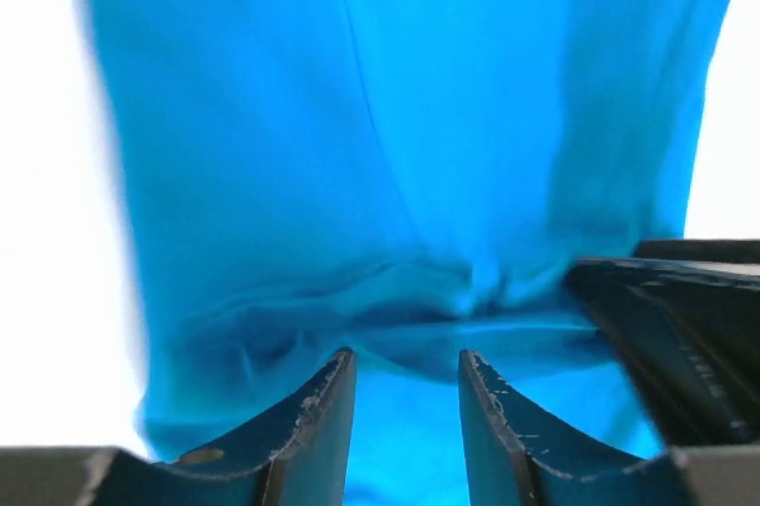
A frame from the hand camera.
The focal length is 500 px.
Q1. How far are you from the blue cloth @ 378,174? Measure from the fingertips. Round it.
A1. 6 cm

